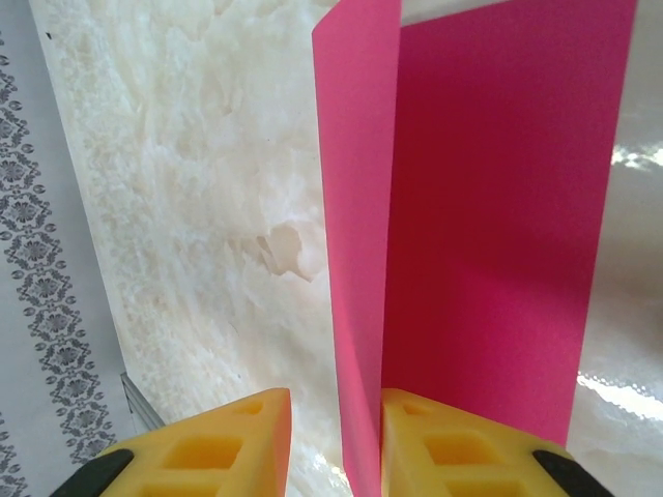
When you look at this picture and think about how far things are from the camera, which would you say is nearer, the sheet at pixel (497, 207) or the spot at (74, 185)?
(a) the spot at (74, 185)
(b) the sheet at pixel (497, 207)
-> b
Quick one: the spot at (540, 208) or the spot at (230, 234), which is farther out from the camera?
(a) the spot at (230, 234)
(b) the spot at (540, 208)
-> a
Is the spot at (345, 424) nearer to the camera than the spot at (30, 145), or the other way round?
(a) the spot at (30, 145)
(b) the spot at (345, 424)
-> b
